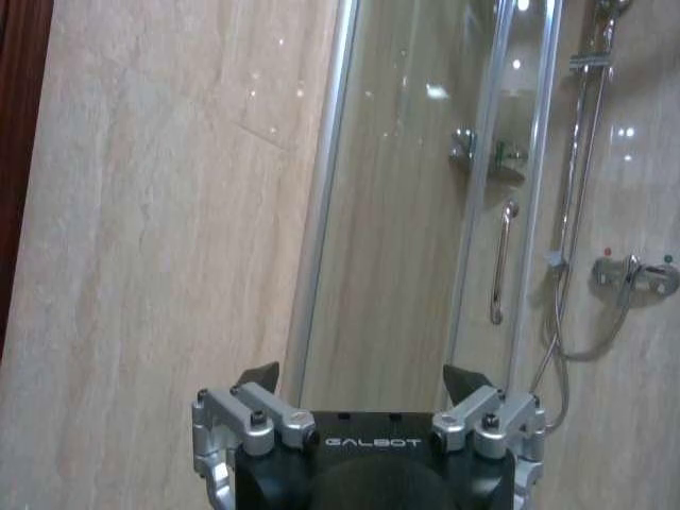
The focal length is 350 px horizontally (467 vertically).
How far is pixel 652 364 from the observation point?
99.5 centimetres

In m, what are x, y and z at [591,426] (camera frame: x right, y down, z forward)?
(0.762, 0.384, 1.052)

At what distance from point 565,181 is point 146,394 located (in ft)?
4.44

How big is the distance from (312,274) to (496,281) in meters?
0.42

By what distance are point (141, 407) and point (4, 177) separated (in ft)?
1.08

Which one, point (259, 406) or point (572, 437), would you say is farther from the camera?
point (572, 437)

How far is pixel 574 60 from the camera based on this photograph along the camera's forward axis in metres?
1.21

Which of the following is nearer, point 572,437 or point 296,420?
point 296,420

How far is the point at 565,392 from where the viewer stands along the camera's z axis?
1.11 meters

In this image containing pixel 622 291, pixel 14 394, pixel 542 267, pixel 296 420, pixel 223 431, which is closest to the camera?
pixel 296 420

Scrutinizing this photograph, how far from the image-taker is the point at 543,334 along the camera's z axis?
3.855ft

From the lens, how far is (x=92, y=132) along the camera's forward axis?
51.9 centimetres

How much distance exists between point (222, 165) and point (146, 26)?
20.4 centimetres

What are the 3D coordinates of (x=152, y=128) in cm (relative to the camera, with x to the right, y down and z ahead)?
(-32.1, -16.6, 57.6)

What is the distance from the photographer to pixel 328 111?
0.82 meters

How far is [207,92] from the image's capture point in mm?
635

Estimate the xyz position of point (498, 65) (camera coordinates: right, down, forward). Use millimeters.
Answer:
(264, -249, 583)

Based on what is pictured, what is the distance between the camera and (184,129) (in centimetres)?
61.2

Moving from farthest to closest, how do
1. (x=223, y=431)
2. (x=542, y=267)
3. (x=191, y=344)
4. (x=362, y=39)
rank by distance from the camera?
(x=542, y=267), (x=362, y=39), (x=191, y=344), (x=223, y=431)

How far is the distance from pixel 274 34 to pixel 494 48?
17.07 inches

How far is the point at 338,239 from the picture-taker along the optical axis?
0.83 metres

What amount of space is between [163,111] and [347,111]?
405 millimetres

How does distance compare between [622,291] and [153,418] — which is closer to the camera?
[153,418]
